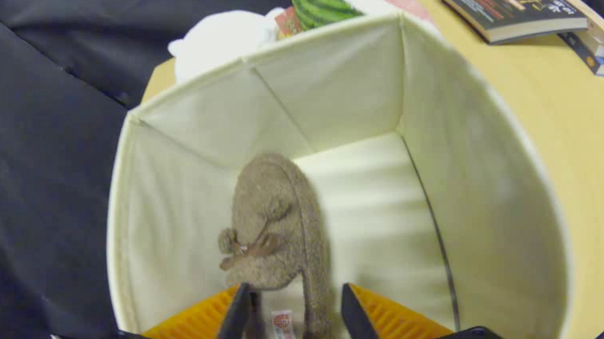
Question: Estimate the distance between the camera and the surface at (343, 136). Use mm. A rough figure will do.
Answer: Roughly 254mm.

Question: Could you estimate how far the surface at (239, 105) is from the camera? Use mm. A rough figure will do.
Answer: It's about 186mm away.

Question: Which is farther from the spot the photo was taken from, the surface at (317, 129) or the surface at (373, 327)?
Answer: It's the surface at (317, 129).

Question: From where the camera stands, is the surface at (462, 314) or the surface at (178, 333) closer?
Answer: The surface at (178, 333) is the nearer one.

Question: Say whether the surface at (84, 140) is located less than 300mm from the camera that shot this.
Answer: No

